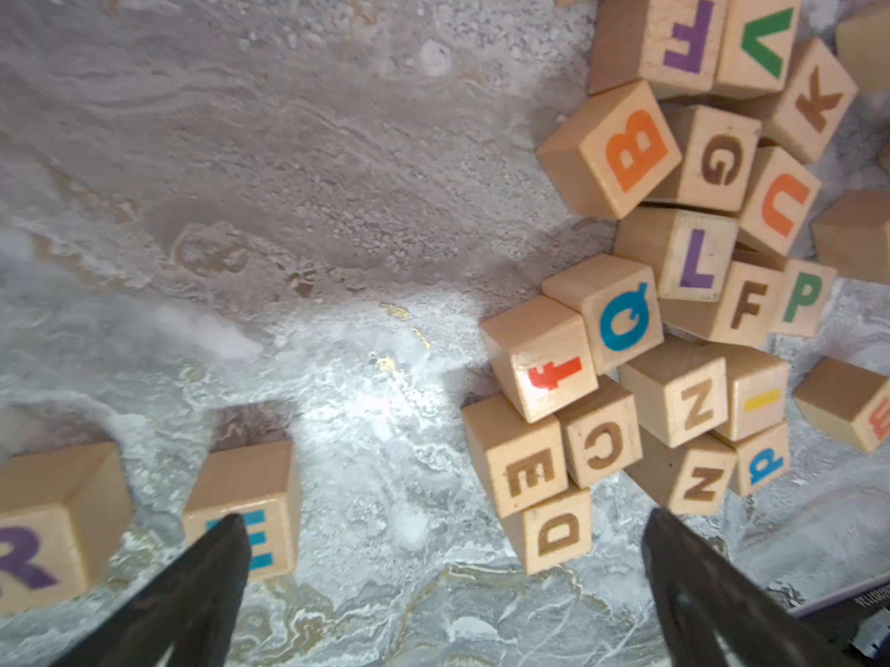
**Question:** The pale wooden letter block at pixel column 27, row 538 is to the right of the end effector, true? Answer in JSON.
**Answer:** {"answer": false}

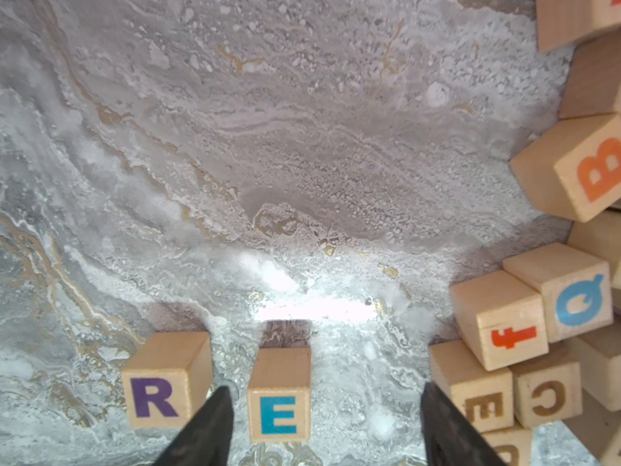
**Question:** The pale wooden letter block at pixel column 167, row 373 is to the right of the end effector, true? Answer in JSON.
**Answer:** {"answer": false}

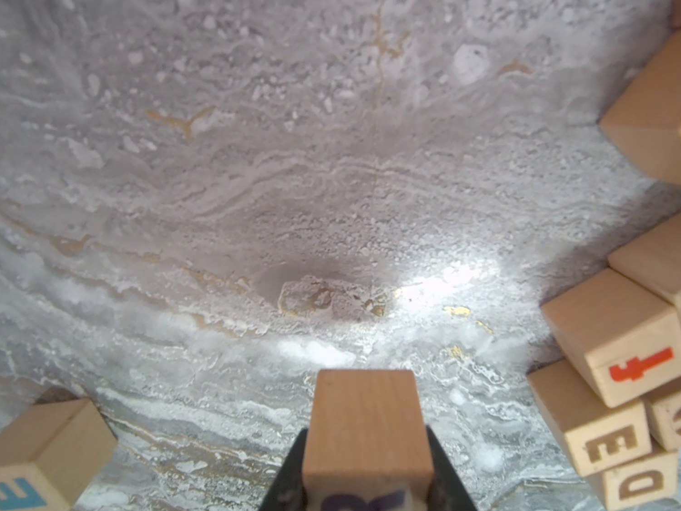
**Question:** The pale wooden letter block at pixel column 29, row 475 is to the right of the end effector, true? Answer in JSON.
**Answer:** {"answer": false}

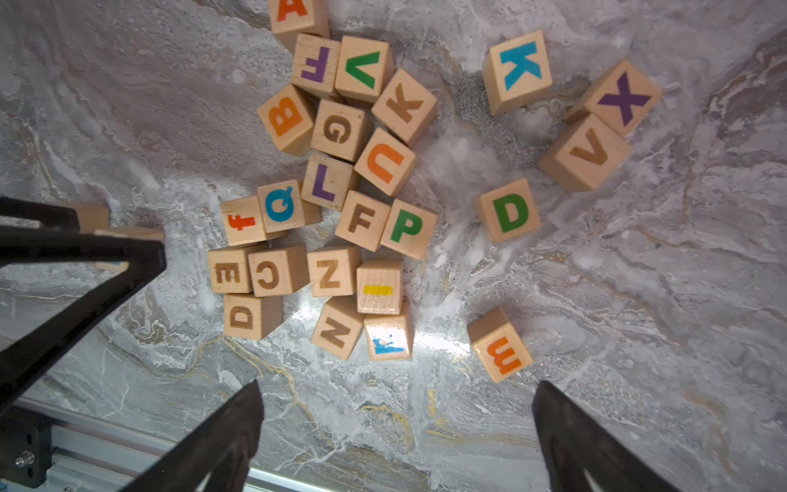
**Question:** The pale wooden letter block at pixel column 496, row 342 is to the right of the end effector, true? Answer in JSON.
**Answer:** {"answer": true}

